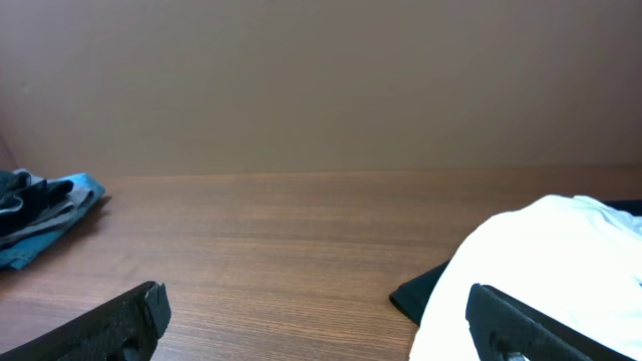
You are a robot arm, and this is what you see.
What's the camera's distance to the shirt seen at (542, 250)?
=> 346 millimetres
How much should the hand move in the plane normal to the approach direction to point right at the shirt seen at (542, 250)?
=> 239 millimetres to the right, then 142 millimetres down
